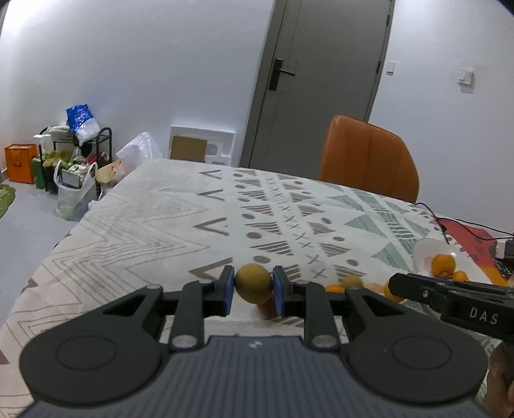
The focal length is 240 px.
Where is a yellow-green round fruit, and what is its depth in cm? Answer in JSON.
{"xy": [252, 280], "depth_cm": 13.1}
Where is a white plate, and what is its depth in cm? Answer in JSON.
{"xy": [427, 249], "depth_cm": 30.0}
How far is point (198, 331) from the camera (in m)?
0.065
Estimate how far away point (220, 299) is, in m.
0.098
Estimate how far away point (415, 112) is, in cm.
109.7
